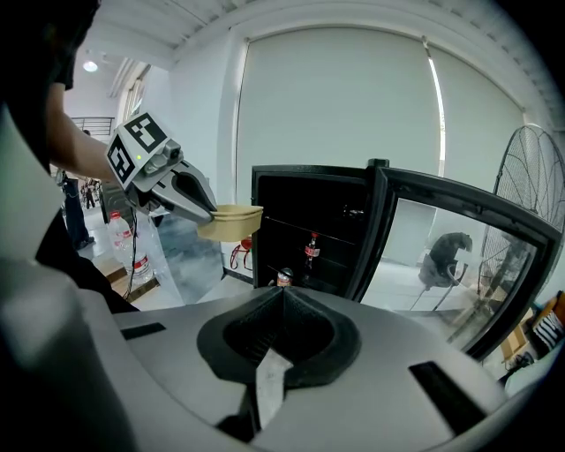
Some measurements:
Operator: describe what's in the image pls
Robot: A hand-held gripper holds a pale yellow container beside an open black cabinet with bottles inside, in a white room with large blinds.
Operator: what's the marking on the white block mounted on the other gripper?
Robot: black and white square fiducial markers
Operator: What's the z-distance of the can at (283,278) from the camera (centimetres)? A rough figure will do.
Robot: 52
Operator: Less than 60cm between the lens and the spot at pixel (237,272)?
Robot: nope
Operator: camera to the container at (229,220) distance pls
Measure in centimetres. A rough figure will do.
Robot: 22
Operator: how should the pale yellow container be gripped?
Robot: Pinch it gently by the rim or side and keep it level.
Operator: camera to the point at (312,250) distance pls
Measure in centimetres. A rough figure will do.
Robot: 51
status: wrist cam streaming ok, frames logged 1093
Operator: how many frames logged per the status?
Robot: 1093 frames
